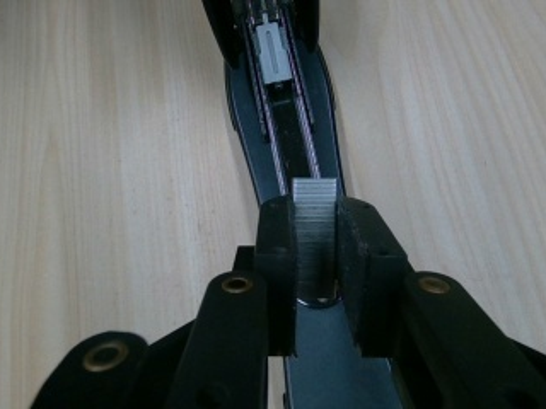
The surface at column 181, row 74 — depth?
21.0cm.
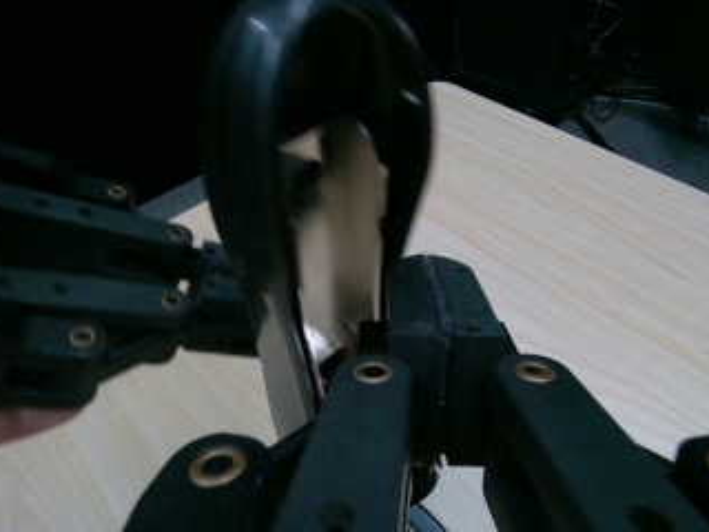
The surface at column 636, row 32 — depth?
155.5cm.
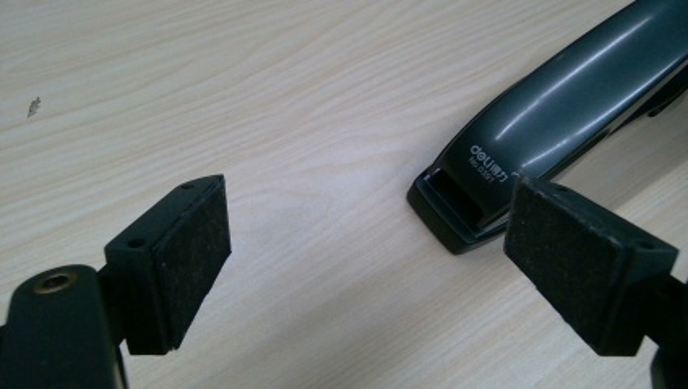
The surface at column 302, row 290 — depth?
17.4cm.
